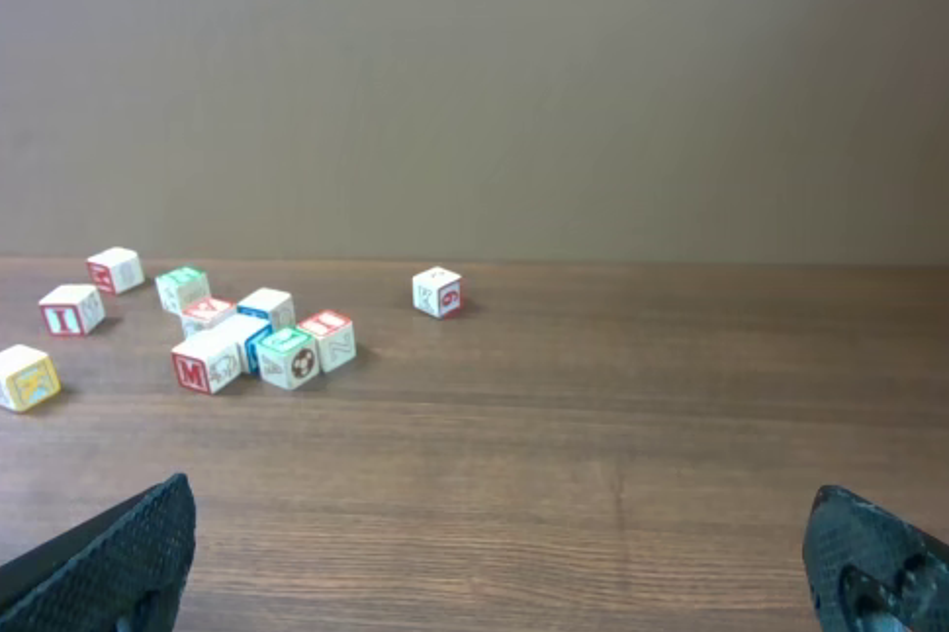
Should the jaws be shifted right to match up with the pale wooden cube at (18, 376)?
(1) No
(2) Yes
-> (1) No
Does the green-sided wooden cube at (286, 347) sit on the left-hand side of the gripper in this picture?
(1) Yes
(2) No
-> (1) Yes
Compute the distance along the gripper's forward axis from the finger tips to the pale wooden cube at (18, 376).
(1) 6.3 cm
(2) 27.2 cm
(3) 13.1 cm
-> (2) 27.2 cm
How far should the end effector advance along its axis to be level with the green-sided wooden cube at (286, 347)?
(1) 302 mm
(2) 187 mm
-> (1) 302 mm
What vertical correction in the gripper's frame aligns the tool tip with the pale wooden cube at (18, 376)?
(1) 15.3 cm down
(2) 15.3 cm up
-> (1) 15.3 cm down
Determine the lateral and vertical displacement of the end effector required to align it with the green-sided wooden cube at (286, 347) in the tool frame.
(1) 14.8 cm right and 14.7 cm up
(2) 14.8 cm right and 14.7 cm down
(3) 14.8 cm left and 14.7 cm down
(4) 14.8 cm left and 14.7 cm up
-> (3) 14.8 cm left and 14.7 cm down
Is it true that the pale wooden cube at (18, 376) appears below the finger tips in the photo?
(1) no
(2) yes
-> (1) no
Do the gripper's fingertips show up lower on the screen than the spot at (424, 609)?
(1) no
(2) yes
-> (1) no
